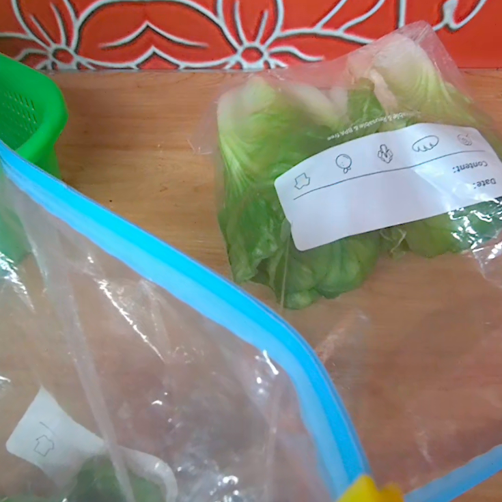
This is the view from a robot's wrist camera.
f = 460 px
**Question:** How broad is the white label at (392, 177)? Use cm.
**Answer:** 6.0

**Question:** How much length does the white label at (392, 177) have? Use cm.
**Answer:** 14.1

